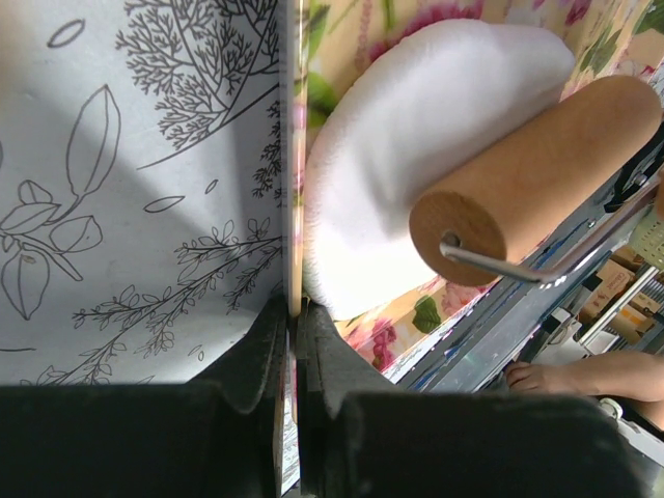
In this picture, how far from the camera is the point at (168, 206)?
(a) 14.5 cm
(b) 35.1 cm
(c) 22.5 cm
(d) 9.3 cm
d

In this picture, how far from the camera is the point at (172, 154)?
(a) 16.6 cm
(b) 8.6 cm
b

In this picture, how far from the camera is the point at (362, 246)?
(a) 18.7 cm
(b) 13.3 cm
b

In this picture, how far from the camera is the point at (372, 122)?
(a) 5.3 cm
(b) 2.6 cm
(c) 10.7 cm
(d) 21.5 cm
c

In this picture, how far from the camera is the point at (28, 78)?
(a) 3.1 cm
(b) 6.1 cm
b

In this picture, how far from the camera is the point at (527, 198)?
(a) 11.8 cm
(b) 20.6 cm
a

